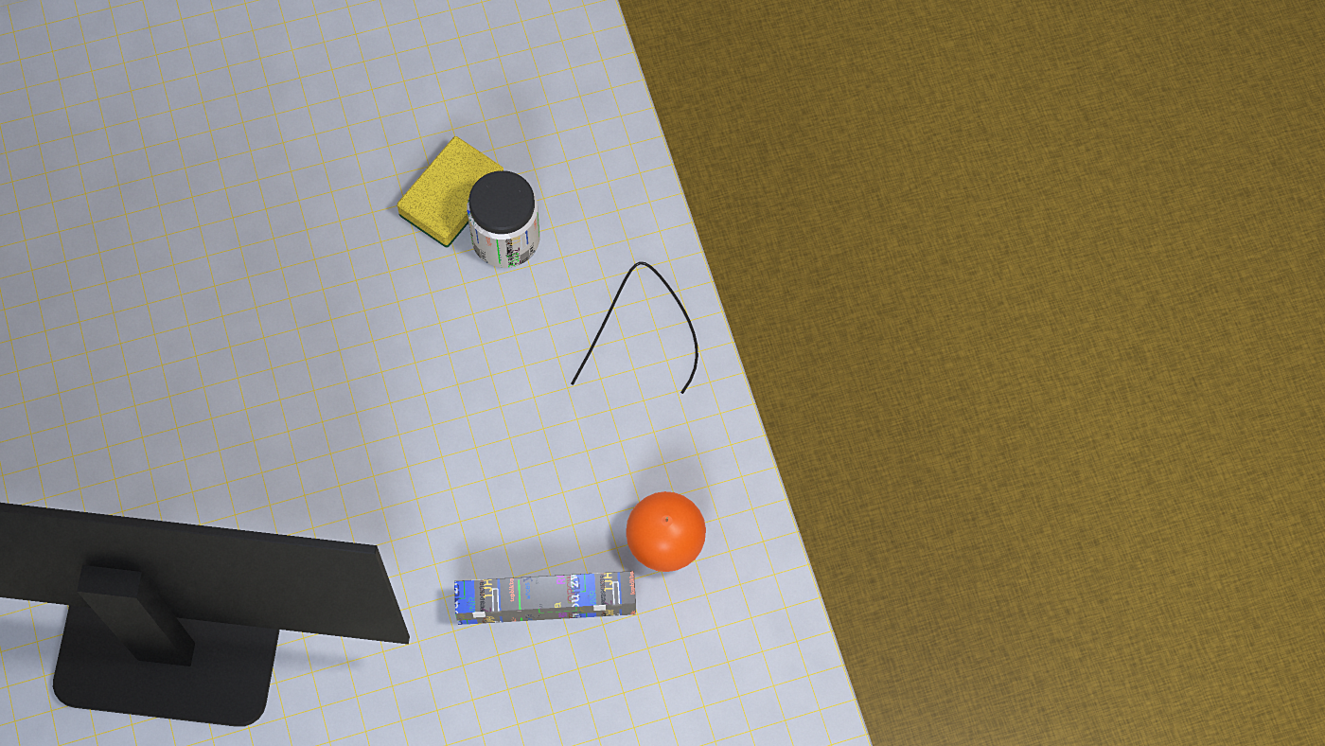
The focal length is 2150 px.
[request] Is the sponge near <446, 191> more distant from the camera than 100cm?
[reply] Yes
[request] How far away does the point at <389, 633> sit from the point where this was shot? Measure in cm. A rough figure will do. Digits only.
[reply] 209
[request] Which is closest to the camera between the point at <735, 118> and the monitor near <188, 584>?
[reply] monitor near <188, 584>
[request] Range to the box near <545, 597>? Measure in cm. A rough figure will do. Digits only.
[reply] 221
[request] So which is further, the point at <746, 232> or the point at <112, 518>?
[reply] point at <746, 232>
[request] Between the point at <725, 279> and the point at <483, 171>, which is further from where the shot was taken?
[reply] point at <725, 279>
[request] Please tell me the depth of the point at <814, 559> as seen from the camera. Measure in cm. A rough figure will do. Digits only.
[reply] 305
